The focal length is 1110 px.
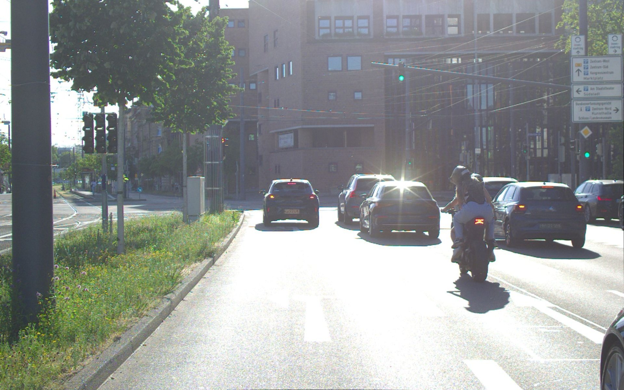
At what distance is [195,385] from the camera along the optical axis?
8154 millimetres

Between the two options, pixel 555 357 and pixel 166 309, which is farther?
pixel 166 309

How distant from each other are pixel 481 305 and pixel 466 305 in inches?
7.6

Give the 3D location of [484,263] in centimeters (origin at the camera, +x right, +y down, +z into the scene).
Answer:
(247, 103, 1583)

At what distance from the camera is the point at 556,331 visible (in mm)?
11294

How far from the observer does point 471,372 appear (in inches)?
345

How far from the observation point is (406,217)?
2751 centimetres

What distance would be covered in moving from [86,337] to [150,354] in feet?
1.83

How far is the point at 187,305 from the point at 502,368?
493cm

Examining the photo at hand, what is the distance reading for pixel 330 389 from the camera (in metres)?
8.09

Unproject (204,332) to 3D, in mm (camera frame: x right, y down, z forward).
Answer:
(-1019, 1360, 10804)

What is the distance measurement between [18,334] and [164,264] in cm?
700

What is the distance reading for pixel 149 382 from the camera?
8.27 meters

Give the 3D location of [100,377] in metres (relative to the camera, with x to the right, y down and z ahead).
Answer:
(-1.47, 1.30, 7.82)

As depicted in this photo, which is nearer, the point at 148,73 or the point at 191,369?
the point at 191,369

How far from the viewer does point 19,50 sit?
32.5 ft

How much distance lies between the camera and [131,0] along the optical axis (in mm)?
16818

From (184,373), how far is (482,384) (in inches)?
89.9

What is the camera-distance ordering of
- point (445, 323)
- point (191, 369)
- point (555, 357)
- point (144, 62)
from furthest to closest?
point (144, 62)
point (445, 323)
point (555, 357)
point (191, 369)

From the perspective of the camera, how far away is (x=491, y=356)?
31.3ft

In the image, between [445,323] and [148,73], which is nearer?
[445,323]

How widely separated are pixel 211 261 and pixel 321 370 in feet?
31.9

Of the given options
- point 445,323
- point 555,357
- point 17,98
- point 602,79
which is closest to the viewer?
point 555,357
